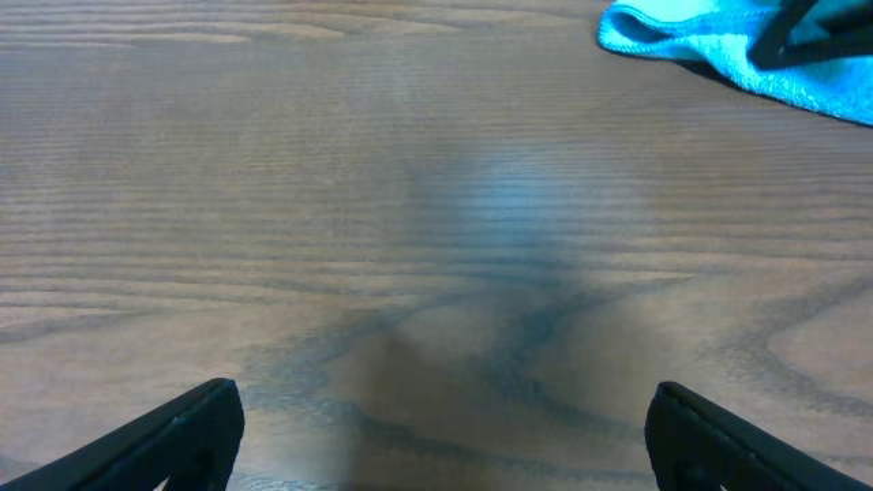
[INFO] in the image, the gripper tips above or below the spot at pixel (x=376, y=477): above
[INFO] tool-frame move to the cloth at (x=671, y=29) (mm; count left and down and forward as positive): [-140, -74, 224]
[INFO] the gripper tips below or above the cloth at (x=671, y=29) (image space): below
